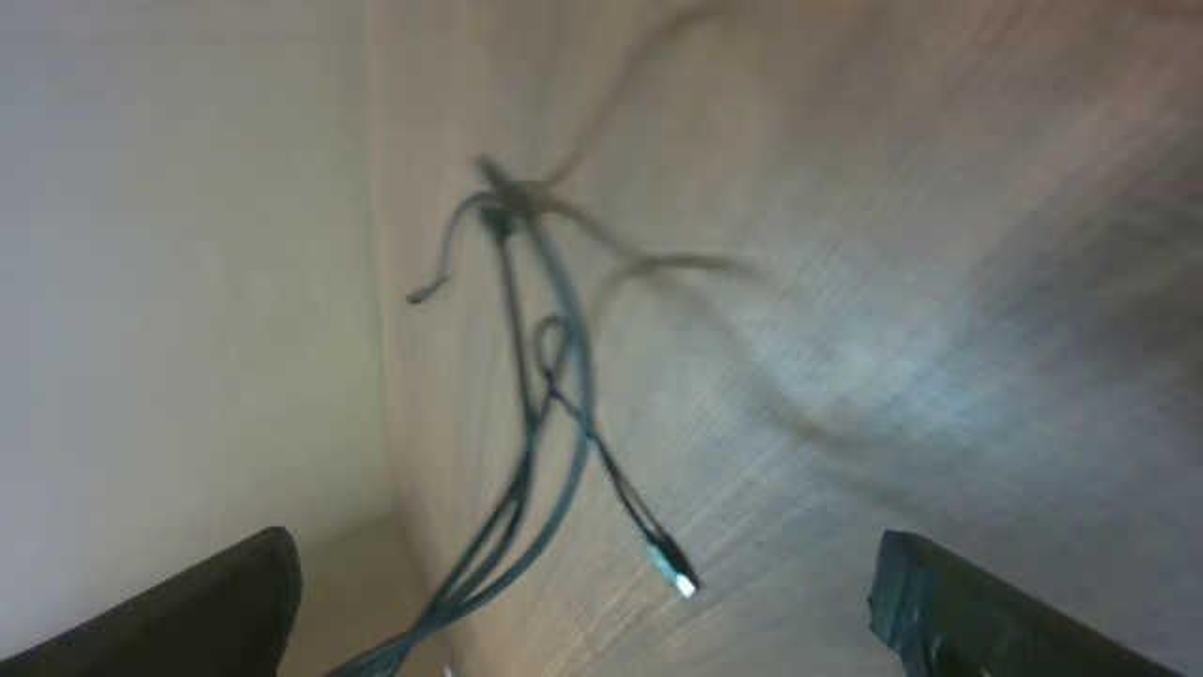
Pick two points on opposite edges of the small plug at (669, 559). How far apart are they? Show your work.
True size: about 2.7 cm
Opposite edges: (652, 538), (696, 591)
Size in pixels = sqrt((696 - 652)^2 + (591 - 538)^2) = 69 px
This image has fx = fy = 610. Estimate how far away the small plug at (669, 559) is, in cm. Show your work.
Distance = focal length * true size / size in pixels = 610 * 2.7 / 69 = 23.9 cm
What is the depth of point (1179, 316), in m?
0.09
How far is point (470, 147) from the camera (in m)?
0.31
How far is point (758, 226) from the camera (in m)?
0.16
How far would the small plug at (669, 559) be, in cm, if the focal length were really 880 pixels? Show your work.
Distance = focal length * true size / size in pixels = 880 * 2.7 / 69 = 34.4 cm
